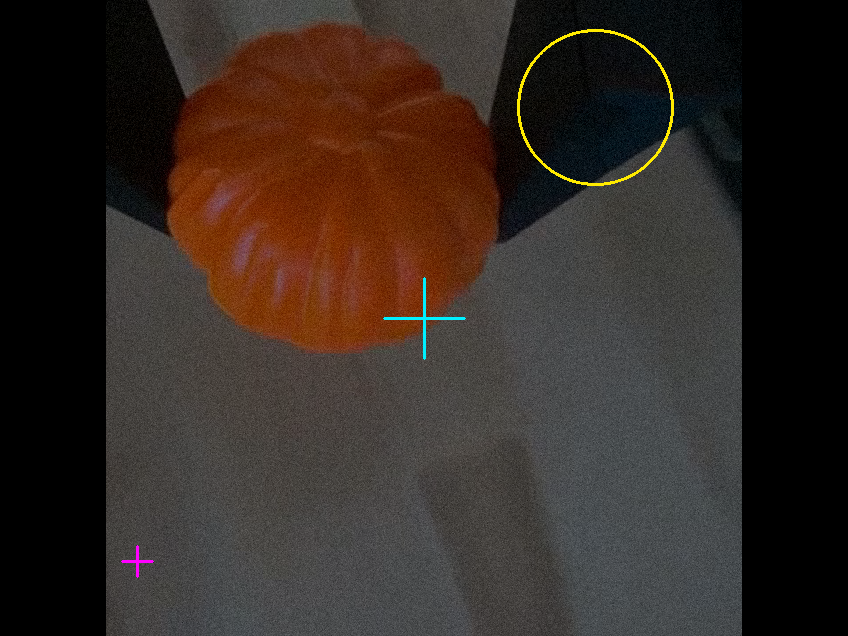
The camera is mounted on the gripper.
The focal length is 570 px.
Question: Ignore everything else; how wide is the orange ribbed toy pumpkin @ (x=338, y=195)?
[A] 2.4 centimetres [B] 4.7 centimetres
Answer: [B] 4.7 centimetres

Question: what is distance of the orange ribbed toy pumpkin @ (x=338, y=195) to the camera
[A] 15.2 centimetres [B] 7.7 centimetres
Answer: [B] 7.7 centimetres

